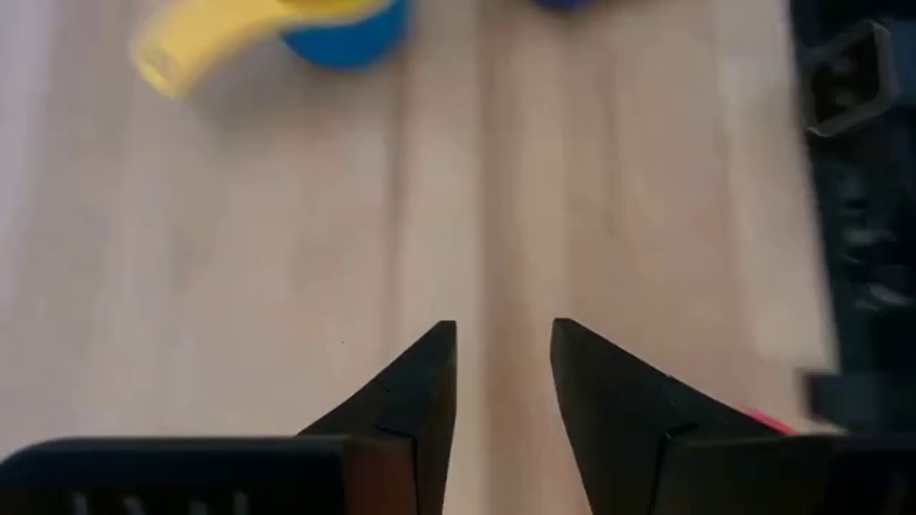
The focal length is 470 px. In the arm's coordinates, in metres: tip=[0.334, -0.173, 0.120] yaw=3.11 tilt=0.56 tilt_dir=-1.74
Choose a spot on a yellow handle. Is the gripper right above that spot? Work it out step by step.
Yellow handle: pixel (202, 29)
Going straight down, the gripper lands at: (461, 350)
Error right in the picture ≈ -0.118 m
Error up in the picture ≈ 0.137 m
Picture right, in the arm's axes = (cos(yaw), sin(yaw)) = (cos(3.11), sin(3.11)) = (-1.000, 0.032)
Picture up, in the arm's axes = (-sin(yaw), cos(yaw)) = (-0.032, -1.000)
Move = error right · picture right + error up · picture up = -0.118 · (-1.000, 0.032) + 0.137 · (-0.032, -1.000) = (0.114, -0.141) m
Goal = tip + move = (0.334, -0.173) + (0.114, -0.141) = (0.448, -0.314) m
Length of the move = √(0.114² + (-0.141)²) = 0.181 m
Lined up (within 0.02 m)? 0.181 ≥ 0.02, so no
